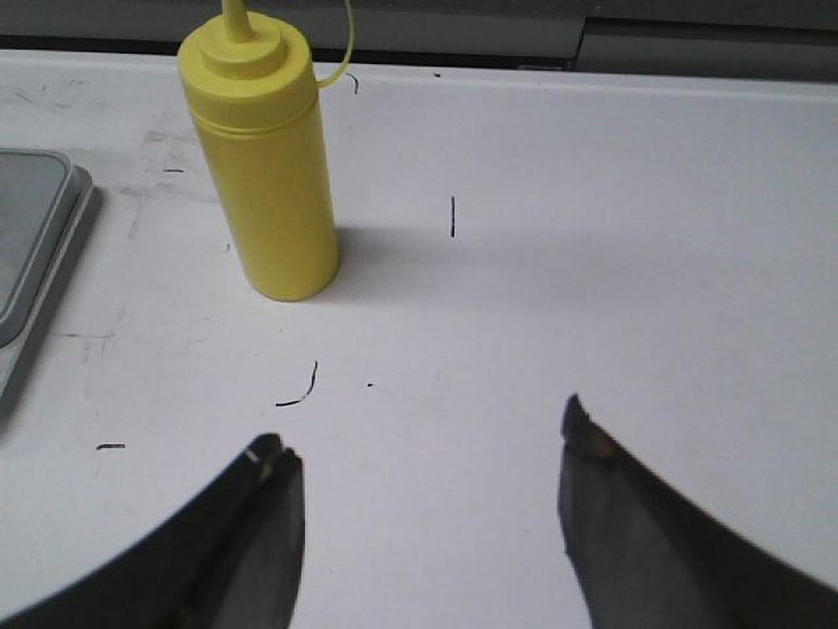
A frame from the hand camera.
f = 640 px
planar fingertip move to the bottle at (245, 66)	left by 7.8 cm and up by 6.7 cm
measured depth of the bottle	28.2 cm
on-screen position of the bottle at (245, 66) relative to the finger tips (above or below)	above
